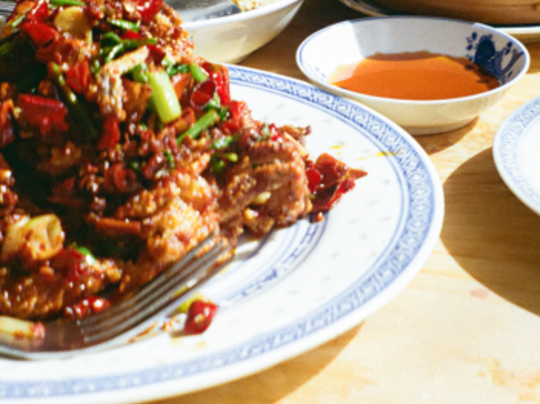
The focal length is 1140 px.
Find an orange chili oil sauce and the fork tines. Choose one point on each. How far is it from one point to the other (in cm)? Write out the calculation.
Orange chili oil sauce: pixel (414, 77), depth: about 49.2 cm
Fork tines: pixel (156, 292), depth: about 35.3 cm
Gap across the image: about 11.6 cm
Depth gap = 49.2 - 35.3 = 13.9 cm
Straight-line distance = sqrt(gap across the image^2 + depth gap^2) = sqrt(11.6^2 + 13.9^2) = 18.1 cm
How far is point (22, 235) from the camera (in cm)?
35.9
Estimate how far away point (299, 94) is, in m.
0.450
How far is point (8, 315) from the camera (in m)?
0.353
